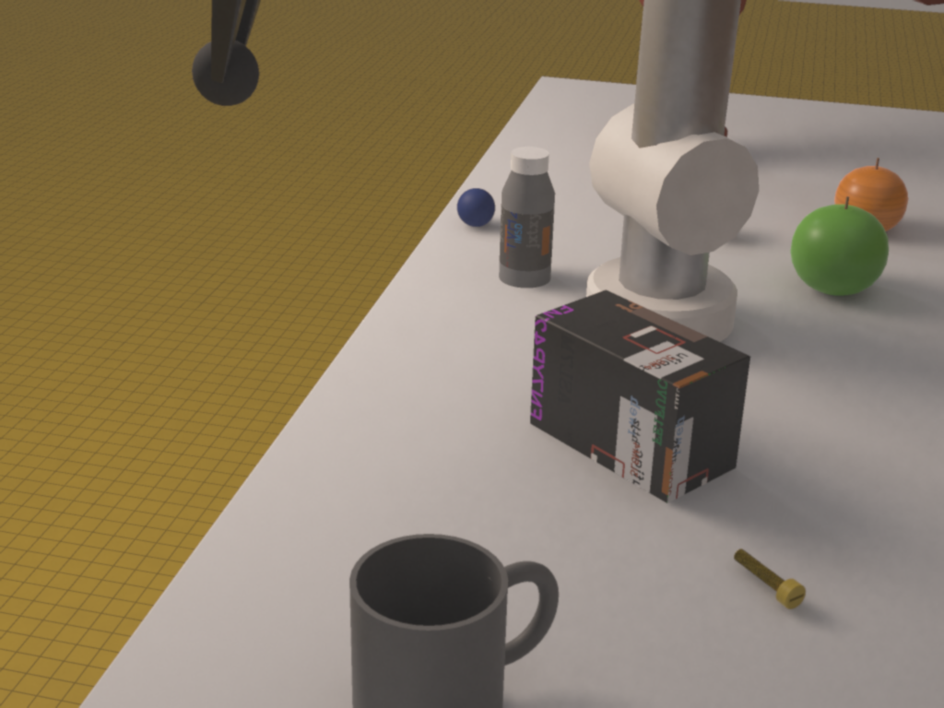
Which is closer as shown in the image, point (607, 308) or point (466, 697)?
point (466, 697)

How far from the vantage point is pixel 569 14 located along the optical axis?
490.5 centimetres

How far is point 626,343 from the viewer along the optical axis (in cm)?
83.4

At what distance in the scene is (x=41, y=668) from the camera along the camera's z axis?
1716mm

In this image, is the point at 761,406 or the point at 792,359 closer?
the point at 761,406

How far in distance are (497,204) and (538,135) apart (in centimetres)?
21.0

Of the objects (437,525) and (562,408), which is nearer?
(437,525)

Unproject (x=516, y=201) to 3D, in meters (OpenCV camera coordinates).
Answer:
(0.035, -0.120, 1.068)

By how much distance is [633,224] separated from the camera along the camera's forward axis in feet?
3.256

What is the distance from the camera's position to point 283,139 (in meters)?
3.583

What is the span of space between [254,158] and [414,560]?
9.537 feet

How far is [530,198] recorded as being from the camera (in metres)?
1.065

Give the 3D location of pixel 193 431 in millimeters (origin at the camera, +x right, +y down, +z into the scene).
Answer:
(-461, 129, 2241)

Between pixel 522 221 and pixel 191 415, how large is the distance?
1336 millimetres

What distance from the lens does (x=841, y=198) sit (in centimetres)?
120.4

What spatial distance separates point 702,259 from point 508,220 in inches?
6.53

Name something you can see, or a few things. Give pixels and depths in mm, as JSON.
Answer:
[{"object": "mug", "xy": [437, 597], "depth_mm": 664}, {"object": "box", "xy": [638, 393], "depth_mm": 814}]

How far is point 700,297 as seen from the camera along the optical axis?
3.306 ft
